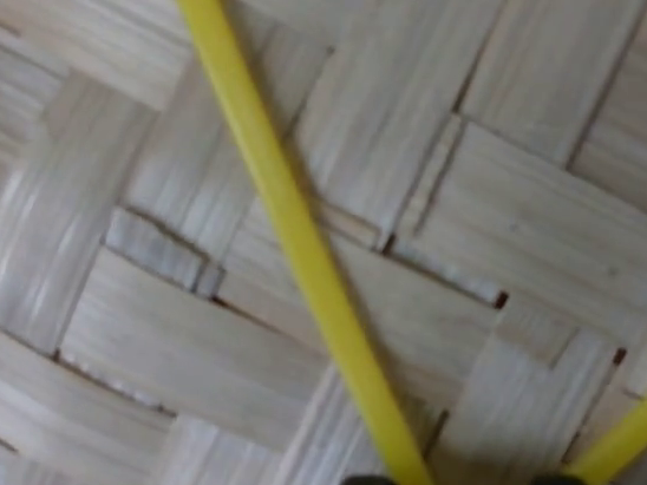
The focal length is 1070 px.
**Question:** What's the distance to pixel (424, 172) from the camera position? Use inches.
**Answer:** Looks like 4.6 in.

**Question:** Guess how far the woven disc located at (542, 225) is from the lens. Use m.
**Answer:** Close to 0.116 m.

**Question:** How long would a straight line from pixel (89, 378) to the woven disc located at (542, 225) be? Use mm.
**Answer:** Somewhere around 54 mm.

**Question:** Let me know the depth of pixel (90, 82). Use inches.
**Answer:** It's 4.7 in away.

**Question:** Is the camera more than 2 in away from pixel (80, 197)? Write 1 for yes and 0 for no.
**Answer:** 1

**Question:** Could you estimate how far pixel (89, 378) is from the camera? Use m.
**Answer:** Depth: 0.125 m.

